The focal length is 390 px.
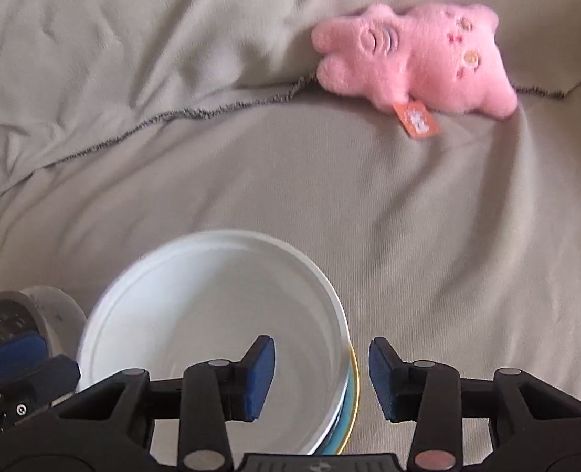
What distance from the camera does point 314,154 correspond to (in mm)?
398

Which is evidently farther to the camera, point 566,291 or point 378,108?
point 378,108

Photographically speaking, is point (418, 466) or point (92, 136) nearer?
point (418, 466)

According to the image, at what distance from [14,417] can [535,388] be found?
17.5 centimetres

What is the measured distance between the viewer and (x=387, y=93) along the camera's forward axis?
1.335 ft

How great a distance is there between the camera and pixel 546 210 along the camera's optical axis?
328 mm

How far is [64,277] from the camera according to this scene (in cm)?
35.3

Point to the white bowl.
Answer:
[209, 319]

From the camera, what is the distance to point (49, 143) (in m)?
0.478

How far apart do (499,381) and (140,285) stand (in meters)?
0.159

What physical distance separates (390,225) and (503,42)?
34.6 centimetres

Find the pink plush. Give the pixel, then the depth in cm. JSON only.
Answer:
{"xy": [419, 56], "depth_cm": 37.9}

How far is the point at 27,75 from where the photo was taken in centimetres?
40.3

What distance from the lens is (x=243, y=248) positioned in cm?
18.6

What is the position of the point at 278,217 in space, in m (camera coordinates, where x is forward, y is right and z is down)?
(0.358, -0.011, -0.017)

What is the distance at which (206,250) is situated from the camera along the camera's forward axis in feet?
0.612

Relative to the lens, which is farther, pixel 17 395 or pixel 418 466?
pixel 17 395

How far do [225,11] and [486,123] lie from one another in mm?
329

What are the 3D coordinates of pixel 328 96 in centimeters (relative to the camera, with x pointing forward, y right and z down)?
(45.4, 4.4, -16.9)
